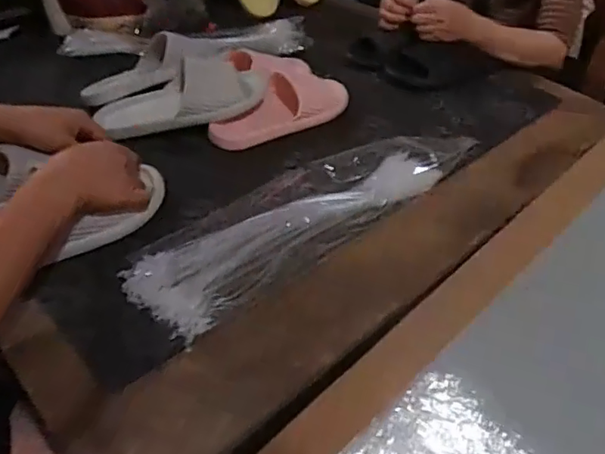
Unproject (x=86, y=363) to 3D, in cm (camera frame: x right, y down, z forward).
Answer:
(-20.7, 13.0, 56.3)

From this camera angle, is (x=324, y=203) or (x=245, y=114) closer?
(x=324, y=203)

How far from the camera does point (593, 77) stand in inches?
52.98

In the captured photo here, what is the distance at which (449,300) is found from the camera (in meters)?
0.613

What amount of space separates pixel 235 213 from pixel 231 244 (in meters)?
0.051

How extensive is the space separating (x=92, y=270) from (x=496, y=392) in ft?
1.479

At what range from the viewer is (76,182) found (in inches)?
24.74

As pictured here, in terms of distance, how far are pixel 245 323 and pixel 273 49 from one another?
0.685 m

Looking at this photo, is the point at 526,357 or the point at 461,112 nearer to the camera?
the point at 526,357

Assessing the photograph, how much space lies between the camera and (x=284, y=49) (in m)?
1.090

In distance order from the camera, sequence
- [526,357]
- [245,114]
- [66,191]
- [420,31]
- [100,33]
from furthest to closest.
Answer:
[100,33] > [420,31] > [245,114] > [66,191] > [526,357]

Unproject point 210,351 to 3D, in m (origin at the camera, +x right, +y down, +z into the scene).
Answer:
(-0.090, 0.122, 0.568)

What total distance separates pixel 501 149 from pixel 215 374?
1.846ft

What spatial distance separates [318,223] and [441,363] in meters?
0.229

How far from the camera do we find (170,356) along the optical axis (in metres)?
0.562

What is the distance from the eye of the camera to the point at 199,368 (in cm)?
55.5

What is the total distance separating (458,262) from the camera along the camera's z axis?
664 millimetres

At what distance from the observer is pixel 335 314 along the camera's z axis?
1.973 ft

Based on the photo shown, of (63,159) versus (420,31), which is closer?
(63,159)

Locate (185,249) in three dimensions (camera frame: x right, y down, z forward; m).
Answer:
(-0.133, 0.024, 0.648)

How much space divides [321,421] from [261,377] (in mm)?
70

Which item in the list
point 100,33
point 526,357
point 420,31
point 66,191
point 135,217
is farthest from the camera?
point 100,33

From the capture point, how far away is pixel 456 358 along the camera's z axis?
566 millimetres
